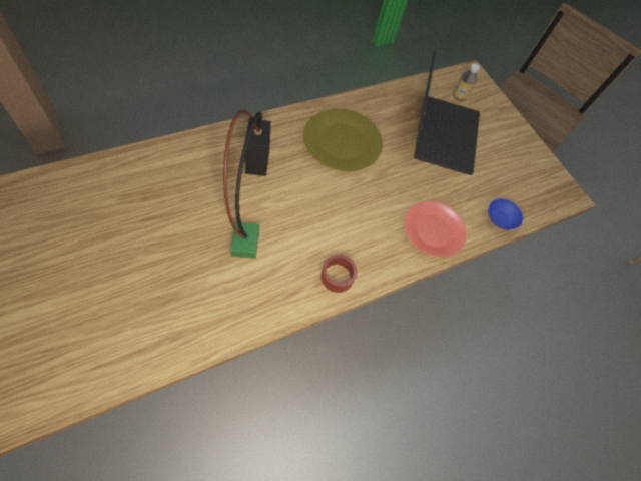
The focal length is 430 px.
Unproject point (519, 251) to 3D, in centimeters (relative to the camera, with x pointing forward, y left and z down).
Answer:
(240.2, -109.9, 5.8)

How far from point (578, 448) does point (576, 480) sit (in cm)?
13.4

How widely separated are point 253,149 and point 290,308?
0.463m

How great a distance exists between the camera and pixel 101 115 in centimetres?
245.1

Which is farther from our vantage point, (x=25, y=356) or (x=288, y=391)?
(x=288, y=391)

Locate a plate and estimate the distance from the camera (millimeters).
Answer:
[435, 228], 1348 millimeters

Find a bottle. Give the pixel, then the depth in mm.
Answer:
[466, 83], 1562 mm

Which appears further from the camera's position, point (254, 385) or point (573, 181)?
point (254, 385)

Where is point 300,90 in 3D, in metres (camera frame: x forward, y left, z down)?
(2.748, 0.124, -0.947)

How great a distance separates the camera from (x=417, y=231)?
1.334 meters

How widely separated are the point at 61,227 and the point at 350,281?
80.3 centimetres

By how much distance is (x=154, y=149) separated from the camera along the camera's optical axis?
53.18 inches

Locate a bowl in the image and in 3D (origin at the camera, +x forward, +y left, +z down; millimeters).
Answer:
[505, 214], at (1409, -600, -83)

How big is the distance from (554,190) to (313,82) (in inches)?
69.67

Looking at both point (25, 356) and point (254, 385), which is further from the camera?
point (254, 385)

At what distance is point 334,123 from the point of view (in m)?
1.493

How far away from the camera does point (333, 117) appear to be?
149.7 cm

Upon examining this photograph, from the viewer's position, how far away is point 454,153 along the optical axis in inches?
58.77

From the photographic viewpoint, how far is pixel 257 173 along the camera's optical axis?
1.347 metres

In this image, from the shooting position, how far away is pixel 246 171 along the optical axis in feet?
4.398
